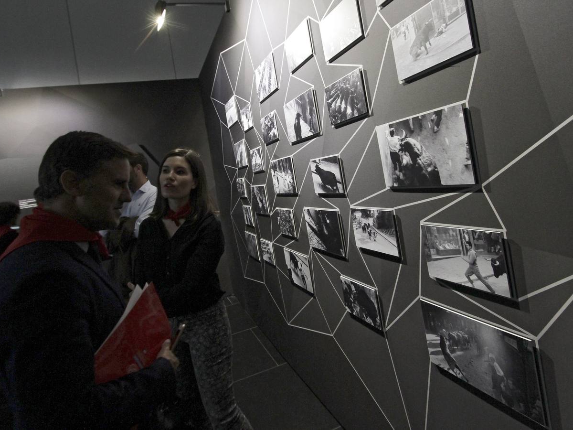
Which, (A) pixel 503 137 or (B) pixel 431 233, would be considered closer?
(A) pixel 503 137

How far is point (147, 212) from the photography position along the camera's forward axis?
2.49 m

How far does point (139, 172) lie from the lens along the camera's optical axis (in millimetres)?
2560

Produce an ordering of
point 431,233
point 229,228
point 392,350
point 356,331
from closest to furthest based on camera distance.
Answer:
point 431,233 < point 392,350 < point 356,331 < point 229,228

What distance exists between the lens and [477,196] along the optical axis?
90cm

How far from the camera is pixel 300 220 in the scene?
2035 millimetres

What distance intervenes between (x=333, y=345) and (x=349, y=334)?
268mm

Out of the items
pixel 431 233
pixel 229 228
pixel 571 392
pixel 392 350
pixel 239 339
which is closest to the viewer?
pixel 571 392

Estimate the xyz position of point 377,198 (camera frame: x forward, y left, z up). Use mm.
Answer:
(1300, -366, 67)

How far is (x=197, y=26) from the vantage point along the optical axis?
4438mm

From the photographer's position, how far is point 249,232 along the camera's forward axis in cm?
328

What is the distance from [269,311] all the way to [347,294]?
1.69 meters

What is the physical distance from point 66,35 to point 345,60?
4.30 m

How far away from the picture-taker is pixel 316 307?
6.77ft

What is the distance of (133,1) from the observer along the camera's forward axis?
13.4ft

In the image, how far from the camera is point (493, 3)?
0.77 m

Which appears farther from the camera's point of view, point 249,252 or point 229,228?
point 229,228

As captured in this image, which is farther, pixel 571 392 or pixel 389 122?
pixel 389 122

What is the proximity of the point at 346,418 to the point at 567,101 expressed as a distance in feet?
6.40

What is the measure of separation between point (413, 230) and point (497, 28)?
63 cm

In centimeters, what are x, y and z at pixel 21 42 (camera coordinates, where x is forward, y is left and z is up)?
(389, 316, 206)

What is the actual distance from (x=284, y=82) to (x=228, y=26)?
1386mm

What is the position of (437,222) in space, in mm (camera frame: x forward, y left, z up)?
(1039, -483, -25)
